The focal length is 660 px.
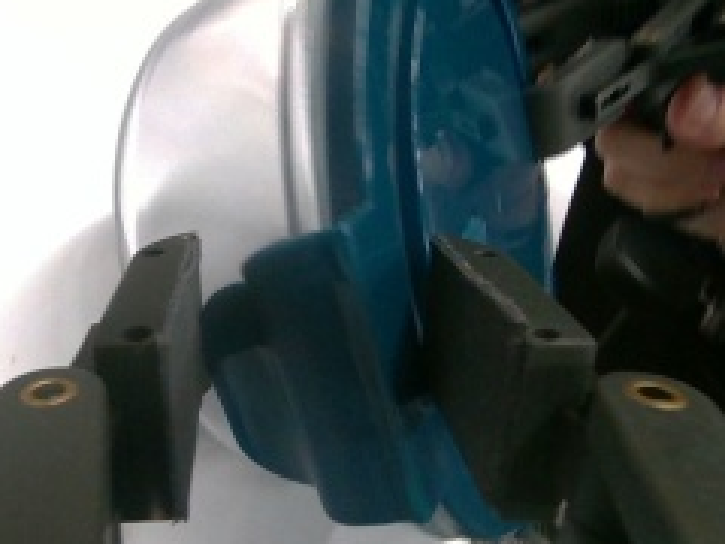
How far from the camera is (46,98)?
189 millimetres

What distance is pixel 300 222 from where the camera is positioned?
0.101 m

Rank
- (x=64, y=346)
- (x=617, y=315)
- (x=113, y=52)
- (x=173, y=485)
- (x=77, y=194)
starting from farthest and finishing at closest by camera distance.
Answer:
(x=617, y=315)
(x=113, y=52)
(x=77, y=194)
(x=64, y=346)
(x=173, y=485)

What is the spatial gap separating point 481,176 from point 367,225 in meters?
0.084

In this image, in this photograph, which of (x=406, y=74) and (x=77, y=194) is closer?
(x=406, y=74)

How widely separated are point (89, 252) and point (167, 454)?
110mm

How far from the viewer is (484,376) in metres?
0.087

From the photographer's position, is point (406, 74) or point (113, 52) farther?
point (113, 52)

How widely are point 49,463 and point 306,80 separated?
2.67 inches

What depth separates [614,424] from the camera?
0.070 metres

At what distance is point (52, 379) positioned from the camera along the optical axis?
71 millimetres

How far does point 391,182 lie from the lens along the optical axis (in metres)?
0.104

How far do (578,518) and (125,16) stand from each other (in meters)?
0.231

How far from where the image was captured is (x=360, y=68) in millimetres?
101

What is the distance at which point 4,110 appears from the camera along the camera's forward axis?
175 mm

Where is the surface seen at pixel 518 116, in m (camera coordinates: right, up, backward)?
(0.043, 0.044, -0.195)

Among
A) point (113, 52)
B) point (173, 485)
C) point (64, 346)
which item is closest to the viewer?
point (173, 485)

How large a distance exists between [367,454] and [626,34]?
216 millimetres

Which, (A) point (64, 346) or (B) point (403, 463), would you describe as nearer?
(B) point (403, 463)

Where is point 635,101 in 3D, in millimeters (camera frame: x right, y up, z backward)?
(99, 62, -260)

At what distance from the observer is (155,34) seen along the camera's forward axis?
24.4cm

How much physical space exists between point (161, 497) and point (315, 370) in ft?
0.104

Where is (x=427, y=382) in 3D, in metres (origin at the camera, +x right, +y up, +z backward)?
(0.010, -0.018, -0.109)
